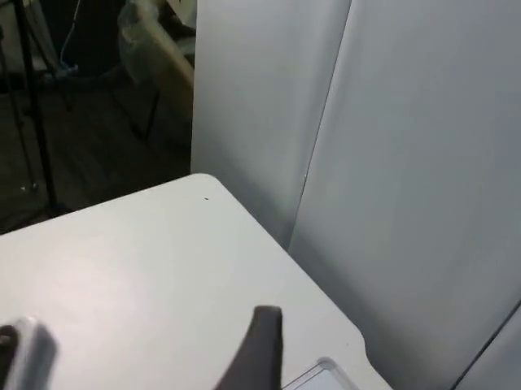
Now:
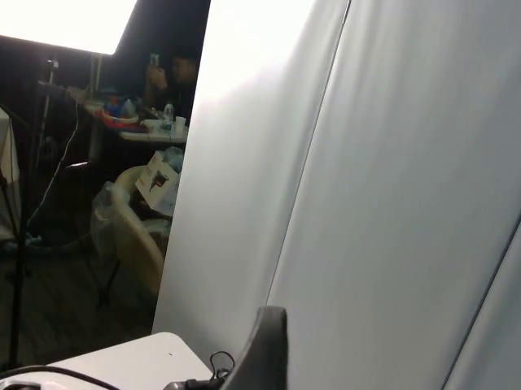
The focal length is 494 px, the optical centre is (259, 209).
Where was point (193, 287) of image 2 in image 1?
[228, 119]
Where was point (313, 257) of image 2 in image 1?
[382, 74]
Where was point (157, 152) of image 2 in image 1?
out of view
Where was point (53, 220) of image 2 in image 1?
[87, 47]
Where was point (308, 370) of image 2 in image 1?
[369, 219]
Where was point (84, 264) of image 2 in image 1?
[125, 94]
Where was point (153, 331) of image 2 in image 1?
[191, 168]
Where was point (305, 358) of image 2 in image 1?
[366, 206]
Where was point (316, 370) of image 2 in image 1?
[380, 220]
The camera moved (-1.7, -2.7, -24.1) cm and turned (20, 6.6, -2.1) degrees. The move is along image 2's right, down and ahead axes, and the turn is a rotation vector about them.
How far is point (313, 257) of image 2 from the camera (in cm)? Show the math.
Match in image 1: (382, 74)
Lens distortion: small
Without the rotation = (382, 74) rotated by (-20, -6.6, 2.1) degrees = (321, 254)
Shift in x = 321 - 313 = 8 px, too small to triangulate
Depth by eye ≈ 94.0 cm
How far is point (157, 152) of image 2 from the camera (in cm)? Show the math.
Match in image 1: out of view, so can't triangulate
Depth by eye ≈ 238.6 cm
